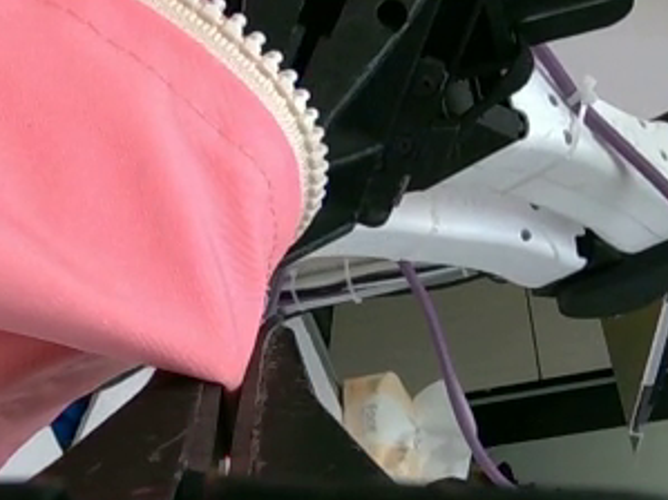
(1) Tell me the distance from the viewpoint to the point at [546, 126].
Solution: about 0.414 metres
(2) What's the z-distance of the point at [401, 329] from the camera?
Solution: about 3.374 metres
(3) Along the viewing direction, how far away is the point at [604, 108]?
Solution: about 0.460 metres
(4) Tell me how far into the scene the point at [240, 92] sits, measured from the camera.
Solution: about 0.112 metres
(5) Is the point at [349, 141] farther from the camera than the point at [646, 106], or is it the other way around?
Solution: the point at [646, 106]
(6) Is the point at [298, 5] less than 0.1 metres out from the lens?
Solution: nope
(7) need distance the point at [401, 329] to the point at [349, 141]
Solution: about 3.175 metres
